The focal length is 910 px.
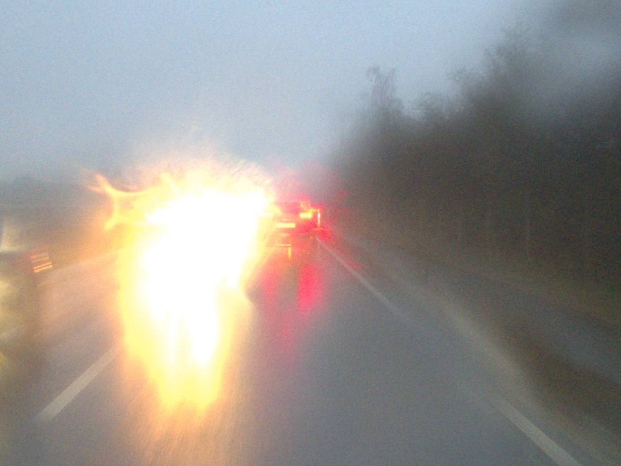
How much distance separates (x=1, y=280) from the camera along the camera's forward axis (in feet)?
30.6

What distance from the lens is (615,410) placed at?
23.7 ft

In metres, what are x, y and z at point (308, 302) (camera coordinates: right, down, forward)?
(-0.05, 1.79, 24.68)

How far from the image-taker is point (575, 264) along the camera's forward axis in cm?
2294

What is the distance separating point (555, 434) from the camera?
20.7ft

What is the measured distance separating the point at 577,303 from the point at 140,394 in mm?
10735

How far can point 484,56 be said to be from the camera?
37.8 meters

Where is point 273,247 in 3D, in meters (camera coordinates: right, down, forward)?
(-1.00, 0.38, 24.70)

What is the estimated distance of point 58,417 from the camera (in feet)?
21.5

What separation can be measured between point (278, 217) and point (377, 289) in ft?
28.4

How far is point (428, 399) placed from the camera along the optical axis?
7.18 meters

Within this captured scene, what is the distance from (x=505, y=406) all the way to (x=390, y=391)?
94 cm

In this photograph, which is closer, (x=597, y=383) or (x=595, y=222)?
(x=597, y=383)

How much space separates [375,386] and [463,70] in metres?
38.3

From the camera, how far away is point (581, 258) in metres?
23.2

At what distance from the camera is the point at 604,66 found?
2453 cm

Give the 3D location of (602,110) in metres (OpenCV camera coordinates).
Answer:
(7.17, -2.85, 22.35)

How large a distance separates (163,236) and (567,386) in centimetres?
3002

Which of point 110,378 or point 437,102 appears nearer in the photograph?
point 110,378

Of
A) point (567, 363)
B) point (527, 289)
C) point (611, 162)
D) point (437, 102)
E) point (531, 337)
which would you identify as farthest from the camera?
point (437, 102)

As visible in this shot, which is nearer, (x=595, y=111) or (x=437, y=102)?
(x=595, y=111)

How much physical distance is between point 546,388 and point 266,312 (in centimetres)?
1688

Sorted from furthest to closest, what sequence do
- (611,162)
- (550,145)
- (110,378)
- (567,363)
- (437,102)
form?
1. (437,102)
2. (550,145)
3. (611,162)
4. (567,363)
5. (110,378)
